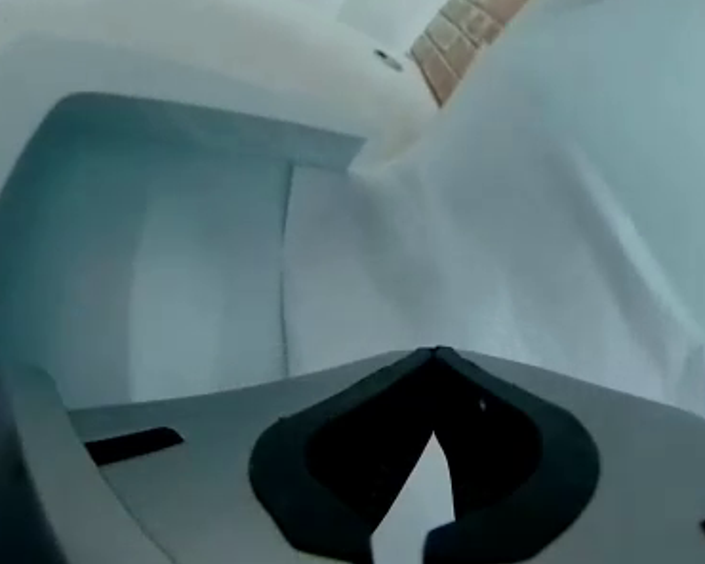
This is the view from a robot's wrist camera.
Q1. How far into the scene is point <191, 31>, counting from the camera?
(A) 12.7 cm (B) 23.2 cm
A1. (B)

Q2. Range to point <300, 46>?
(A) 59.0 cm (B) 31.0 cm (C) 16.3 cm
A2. (B)

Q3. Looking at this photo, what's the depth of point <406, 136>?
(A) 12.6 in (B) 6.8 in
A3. (A)

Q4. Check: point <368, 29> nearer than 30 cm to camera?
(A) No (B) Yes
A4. (A)

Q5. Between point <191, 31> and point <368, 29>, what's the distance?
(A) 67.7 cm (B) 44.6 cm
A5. (B)

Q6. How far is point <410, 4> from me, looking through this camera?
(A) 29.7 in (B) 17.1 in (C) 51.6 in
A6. (B)

